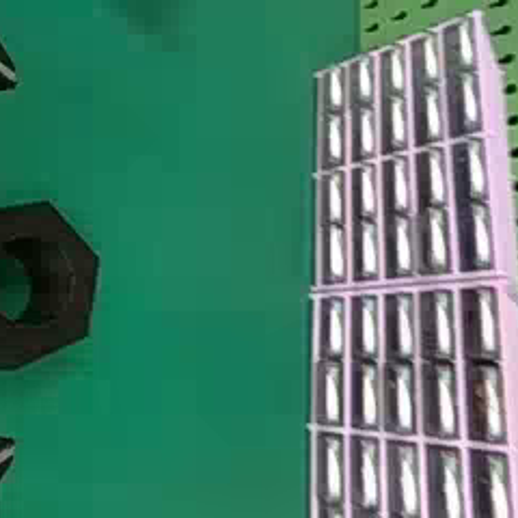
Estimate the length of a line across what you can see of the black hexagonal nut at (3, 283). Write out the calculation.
Actual size: about 8.5 cm
Edges: (3, 208), (3, 367)
Apparent size = 367 - 208 = 159 px
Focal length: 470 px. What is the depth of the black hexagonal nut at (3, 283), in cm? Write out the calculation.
Distance = focal length * actual size / apparent size = 470 * 8.5 / 159 = 25.1 cm
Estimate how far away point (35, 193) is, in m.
0.322
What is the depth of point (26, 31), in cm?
32.8
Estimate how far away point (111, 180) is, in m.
0.374
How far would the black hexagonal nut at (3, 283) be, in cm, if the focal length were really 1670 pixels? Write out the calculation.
Distance = focal length * actual size / apparent size = 1670 * 8.5 / 159 = 89.3 cm
